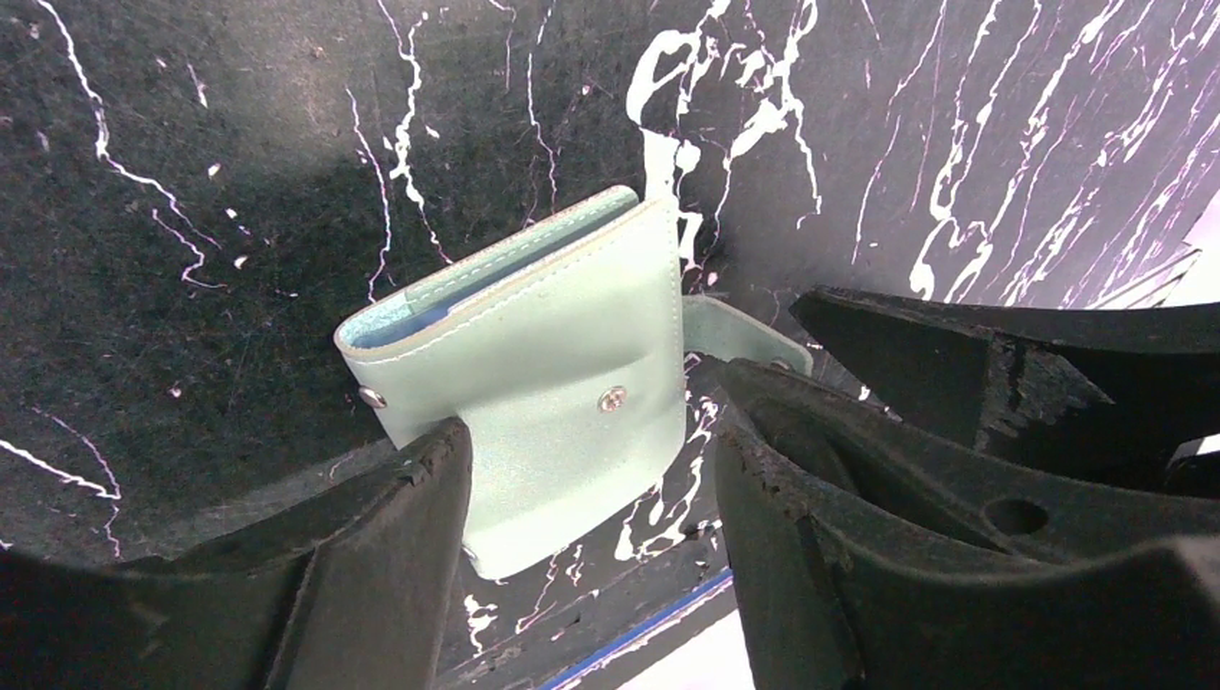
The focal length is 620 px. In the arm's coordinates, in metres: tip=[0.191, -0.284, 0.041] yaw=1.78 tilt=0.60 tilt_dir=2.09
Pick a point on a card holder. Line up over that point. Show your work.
Card holder: at (527, 344)
Where the gripper would land: (563, 395)
Offset right in the image: about -0.009 m
Offset up in the image: about 0.021 m
Image right, in the arm's axes = (cos(yaw), sin(yaw)) = (cos(1.78), sin(1.78)) = (-0.208, 0.978)
Image up, in the arm's axes = (-sin(yaw), cos(yaw)) = (-0.978, -0.208)
Move = offset right * image right + offset up * image up = -0.009 * (-0.208, 0.978) + 0.021 * (-0.978, -0.208) = (-0.019, -0.013) m
Target = tip + move = (0.191, -0.284) + (-0.019, -0.013) = (0.172, -0.297) m
Length of the move = sqrt((-0.019)^2 + (-0.013)^2) = 0.023 m
Lined up to begin with (within 0.02 m)? 0.023 >= 0.02, so no
